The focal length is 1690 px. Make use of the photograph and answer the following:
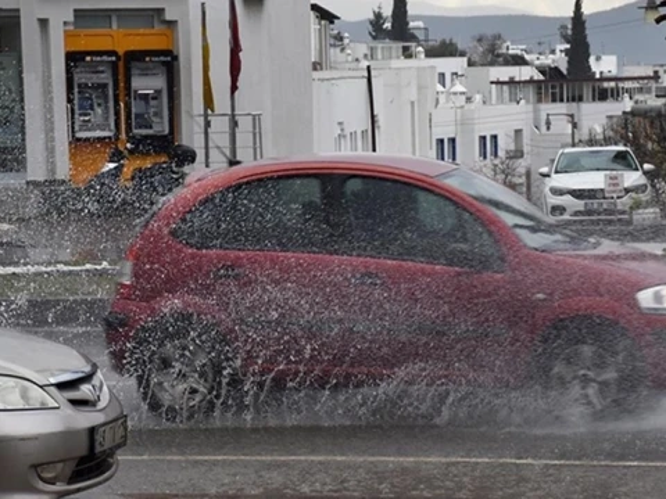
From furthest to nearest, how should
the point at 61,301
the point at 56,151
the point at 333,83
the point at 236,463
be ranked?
the point at 333,83 > the point at 56,151 > the point at 61,301 > the point at 236,463

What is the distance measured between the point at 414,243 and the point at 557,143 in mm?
55886

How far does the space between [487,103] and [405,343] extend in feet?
204

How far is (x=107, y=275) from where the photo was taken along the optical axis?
1851 centimetres

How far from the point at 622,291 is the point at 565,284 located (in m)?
0.33

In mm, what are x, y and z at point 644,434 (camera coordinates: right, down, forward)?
(1760, 1047, 9507)

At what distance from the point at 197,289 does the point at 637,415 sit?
107 inches

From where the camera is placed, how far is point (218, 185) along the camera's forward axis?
1045 cm

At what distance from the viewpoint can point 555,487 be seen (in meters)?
8.29

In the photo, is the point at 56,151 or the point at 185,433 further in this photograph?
the point at 56,151

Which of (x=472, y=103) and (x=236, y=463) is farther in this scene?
(x=472, y=103)

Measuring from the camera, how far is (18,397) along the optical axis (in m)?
7.34

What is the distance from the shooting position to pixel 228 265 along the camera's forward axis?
398 inches

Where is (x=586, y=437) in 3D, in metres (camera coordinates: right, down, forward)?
(1.43, 1.06, 9.49)

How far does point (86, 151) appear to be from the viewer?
99.9 ft

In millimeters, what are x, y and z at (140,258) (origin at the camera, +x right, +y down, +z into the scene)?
(-1180, 55, 10364)

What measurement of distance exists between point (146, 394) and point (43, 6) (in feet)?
69.0

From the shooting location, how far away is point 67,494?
7387 mm

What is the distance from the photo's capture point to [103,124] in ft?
99.7

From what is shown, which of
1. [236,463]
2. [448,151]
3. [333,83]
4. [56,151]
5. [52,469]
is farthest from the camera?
[448,151]

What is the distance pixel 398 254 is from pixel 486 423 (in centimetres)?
113

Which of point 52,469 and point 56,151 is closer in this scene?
point 52,469

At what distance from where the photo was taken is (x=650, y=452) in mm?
9046
